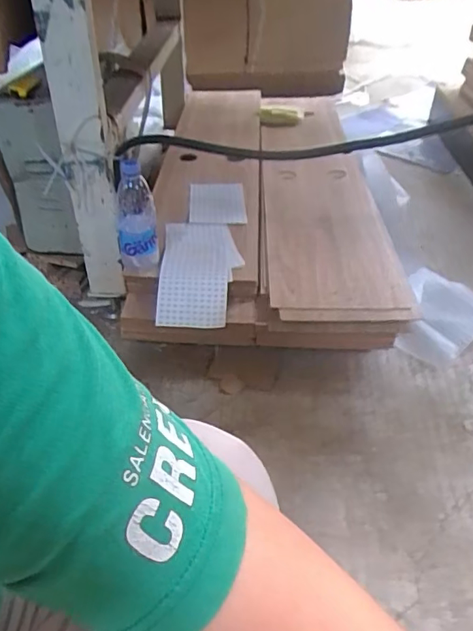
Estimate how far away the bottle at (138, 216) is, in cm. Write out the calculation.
Opposite edges: (131, 158), (141, 274)
Physical size ≈ 21.1 cm
Size in the image = sqrt((141 - 131)^2 + (274 - 158)^2) = 116 px
Focal length ≈ 520 px
Depth = focal length * physical size / size in the image = 520 * 21.1 / 116 = 94.6 cm
